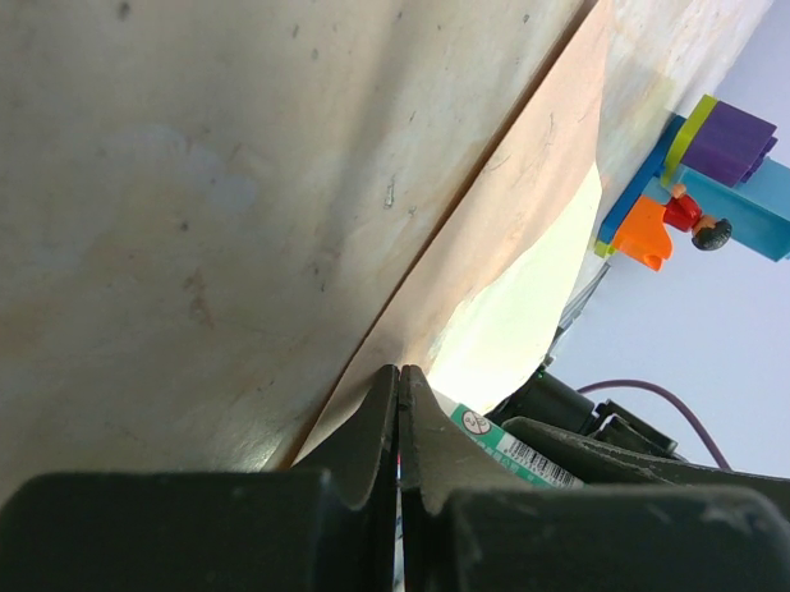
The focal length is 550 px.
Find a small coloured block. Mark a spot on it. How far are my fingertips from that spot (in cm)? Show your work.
Where the fingertips would meet: at (398, 379), depth ≈ 14.9 cm
Small coloured block: at (730, 146), depth ≈ 34.5 cm
Forward = object depth - fingertip depth = 34.5 - 14.9 = 19.6 cm
Right of the fingertips ≈ 20.9 cm
Down from the fingertips ≈ -12.0 cm
Total distance = √(forward² + right² + down²) = √(19.6² + 20.9² + (-12.0)²) = 31.1 cm
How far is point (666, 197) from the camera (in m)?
0.378
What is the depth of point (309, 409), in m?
0.120
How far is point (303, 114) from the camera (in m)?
0.063
